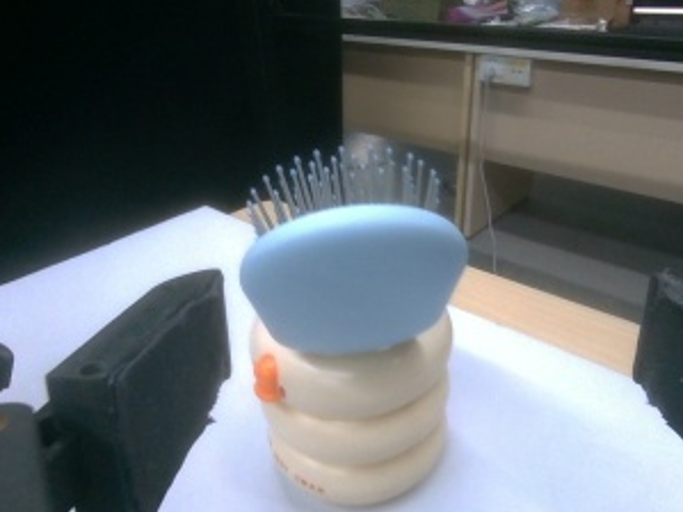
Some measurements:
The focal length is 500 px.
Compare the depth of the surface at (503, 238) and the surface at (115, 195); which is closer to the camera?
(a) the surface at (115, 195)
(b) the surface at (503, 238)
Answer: a
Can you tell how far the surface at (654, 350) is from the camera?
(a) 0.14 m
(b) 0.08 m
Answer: b
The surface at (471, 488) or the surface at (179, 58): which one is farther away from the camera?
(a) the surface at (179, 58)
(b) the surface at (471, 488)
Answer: a
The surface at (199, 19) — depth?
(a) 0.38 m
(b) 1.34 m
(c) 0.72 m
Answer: b
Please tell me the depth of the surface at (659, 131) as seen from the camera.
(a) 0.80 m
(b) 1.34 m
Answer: b
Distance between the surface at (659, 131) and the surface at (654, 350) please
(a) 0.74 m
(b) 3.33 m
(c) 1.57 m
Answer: c
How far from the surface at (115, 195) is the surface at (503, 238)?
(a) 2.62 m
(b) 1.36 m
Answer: b
